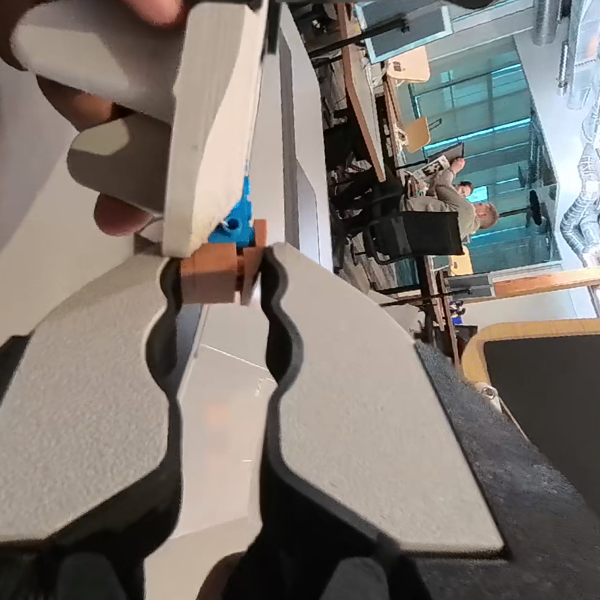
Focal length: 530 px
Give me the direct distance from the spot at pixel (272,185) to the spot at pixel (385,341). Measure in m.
0.459 meters.

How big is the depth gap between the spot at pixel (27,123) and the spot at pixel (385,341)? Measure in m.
0.109 meters.

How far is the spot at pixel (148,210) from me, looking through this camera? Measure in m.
0.159 meters.

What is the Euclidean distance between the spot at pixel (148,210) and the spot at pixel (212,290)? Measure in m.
0.051 meters.

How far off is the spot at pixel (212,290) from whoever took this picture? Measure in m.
0.125 meters.

